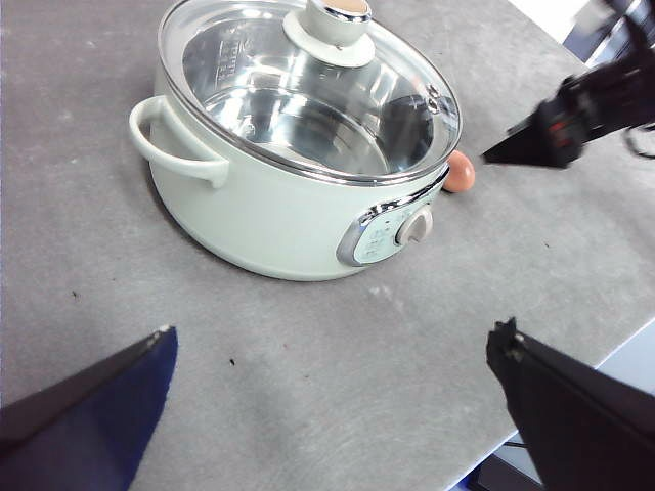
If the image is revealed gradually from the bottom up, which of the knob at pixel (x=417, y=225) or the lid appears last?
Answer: the lid
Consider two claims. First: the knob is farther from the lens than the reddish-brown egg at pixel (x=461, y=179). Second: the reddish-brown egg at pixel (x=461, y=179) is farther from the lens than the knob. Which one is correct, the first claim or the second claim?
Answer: the second claim
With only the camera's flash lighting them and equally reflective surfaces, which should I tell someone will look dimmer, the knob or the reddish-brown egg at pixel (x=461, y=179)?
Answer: the reddish-brown egg
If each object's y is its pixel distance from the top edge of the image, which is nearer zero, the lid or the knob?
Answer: the lid
